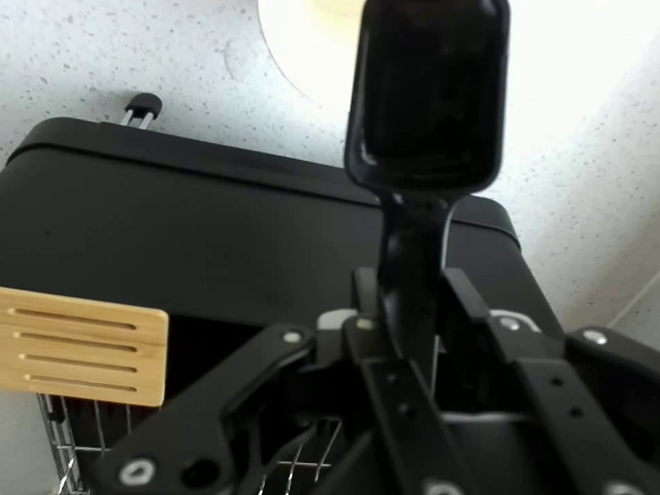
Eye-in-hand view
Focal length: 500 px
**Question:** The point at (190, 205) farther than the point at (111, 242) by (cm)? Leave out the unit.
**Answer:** 3

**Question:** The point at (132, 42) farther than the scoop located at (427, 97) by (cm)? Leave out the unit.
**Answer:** 17

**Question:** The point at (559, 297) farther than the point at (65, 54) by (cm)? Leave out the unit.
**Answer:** 17

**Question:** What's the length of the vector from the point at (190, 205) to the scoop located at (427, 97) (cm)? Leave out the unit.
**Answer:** 15

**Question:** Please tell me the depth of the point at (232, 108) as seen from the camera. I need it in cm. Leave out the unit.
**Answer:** 34

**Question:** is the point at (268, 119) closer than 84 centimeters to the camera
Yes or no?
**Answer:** yes

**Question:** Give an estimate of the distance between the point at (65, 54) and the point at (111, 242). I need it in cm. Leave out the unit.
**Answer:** 17

